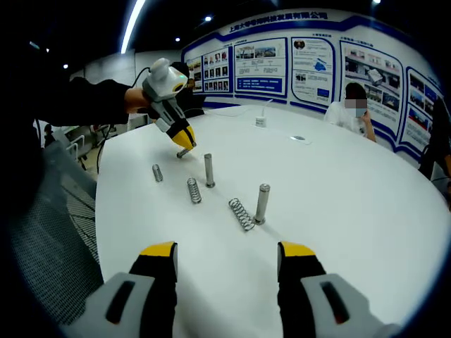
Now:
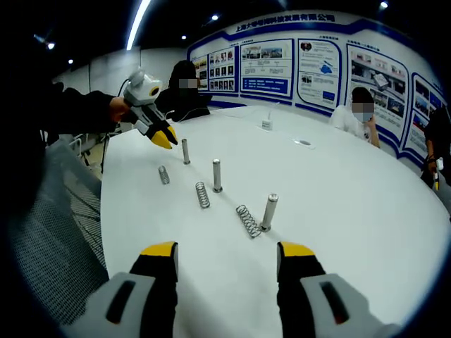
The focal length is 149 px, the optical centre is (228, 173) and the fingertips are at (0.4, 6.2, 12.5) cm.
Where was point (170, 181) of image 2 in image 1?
[163, 179]
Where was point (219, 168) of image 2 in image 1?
[211, 162]
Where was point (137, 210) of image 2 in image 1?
[131, 208]
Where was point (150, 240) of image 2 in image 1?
[147, 239]
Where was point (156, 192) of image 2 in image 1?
[149, 190]
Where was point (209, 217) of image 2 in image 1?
[202, 212]
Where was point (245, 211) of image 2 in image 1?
[238, 204]
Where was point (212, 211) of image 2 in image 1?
[204, 206]
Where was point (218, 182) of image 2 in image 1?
[211, 177]
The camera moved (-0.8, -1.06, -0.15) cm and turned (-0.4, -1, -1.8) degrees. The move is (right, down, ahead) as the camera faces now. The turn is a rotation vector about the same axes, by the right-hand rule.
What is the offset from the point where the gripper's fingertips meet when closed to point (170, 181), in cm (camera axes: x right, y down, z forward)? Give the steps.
Same point in image 1: (163, 179)
Lens distortion: small
With the camera's turn undone = (163, 179) rotated by (0.4, 1, 1.8) degrees = (166, 176)
Parallax in y = 176 - 181 = -5 px, too small to triangulate
Estimated depth: about 27.6 cm
Right of the camera: about -11.4 cm
Down from the camera: about 1.5 cm
Offset = (right, down, depth) - fingertips = (-11.4, 1.5, 27.6) - (0.4, 6.2, 12.5) = (-11.8, -4.7, 15.1) cm
Would the fingertips close on that exact spot? no
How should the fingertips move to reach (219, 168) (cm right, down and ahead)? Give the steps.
Same point in image 1: (211, 162)
Lens distortion: small
With the camera's turn undone = (211, 162) rotated by (0.4, 1, 1.8) degrees = (214, 160)
Parallax in y = 160 - 168 = -8 px, too small to triangulate
Estimated depth: about 23.0 cm
Right of the camera = (x - centre x) * depth / focal length = (219 - 228) * 23.0 / 149 = -1.4 cm
Down from the camera = (y - centre y) * depth / focal length = (168 - 173) * 23.0 / 149 = -0.8 cm
Offset = (right, down, depth) - fingertips = (-1.4, -0.8, 23.0) - (0.4, 6.2, 12.5) = (-1.8, -7.0, 10.5) cm
Would the fingertips close on that exact spot? no
